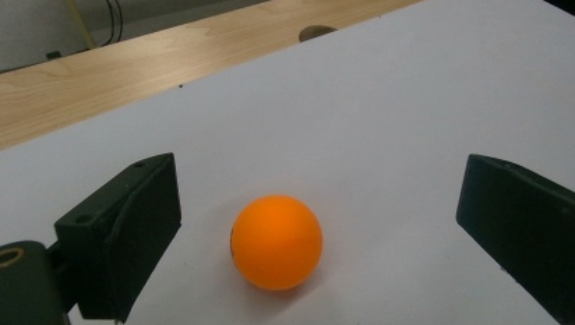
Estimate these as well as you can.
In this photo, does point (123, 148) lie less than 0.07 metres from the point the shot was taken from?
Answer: No
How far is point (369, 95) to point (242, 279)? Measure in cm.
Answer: Roughly 15.6 centimetres in a straight line.
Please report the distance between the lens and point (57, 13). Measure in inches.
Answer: Approximately 46.4 inches.
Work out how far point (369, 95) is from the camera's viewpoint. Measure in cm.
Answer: Point (369, 95) sits about 22.4 centimetres away.
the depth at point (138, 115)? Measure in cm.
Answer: I'd say 19.5 centimetres.
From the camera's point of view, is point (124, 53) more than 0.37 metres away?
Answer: No
